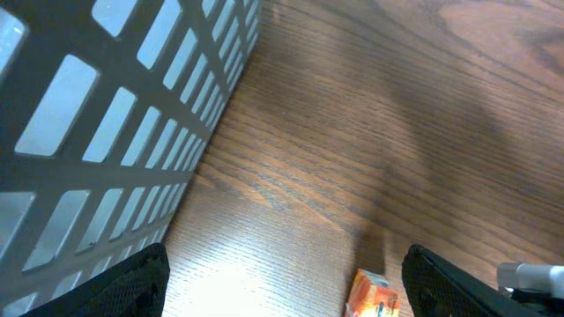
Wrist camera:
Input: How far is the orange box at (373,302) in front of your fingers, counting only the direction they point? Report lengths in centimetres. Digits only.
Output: 7.6
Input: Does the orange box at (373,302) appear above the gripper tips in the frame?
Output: no
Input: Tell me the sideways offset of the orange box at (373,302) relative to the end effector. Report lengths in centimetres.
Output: 6.8 right
